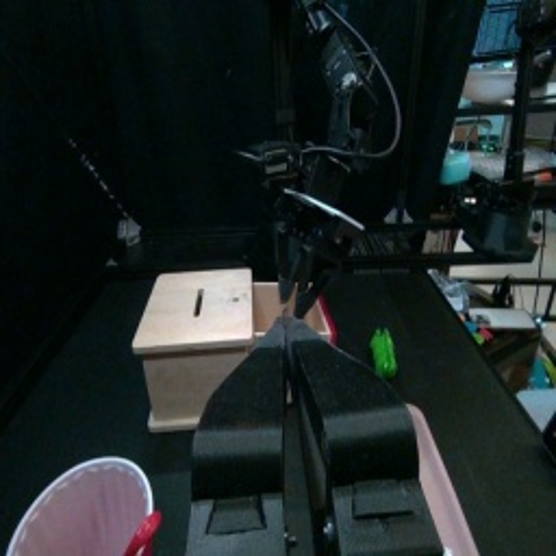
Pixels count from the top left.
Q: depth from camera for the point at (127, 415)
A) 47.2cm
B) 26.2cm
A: A
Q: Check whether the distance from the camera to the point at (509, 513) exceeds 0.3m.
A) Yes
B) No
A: A
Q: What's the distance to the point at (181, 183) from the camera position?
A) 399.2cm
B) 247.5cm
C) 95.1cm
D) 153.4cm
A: C
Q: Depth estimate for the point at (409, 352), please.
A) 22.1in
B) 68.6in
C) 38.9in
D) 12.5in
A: A
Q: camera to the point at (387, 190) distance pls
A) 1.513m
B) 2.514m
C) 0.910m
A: C
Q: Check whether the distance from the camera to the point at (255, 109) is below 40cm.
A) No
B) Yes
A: A
